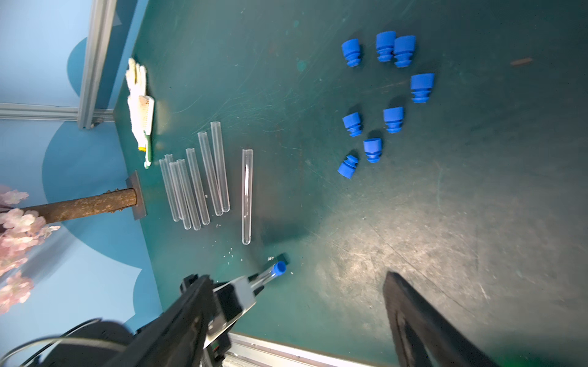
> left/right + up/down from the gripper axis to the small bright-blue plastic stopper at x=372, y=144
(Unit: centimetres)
7.2 centimetres right and 2.2 centimetres up
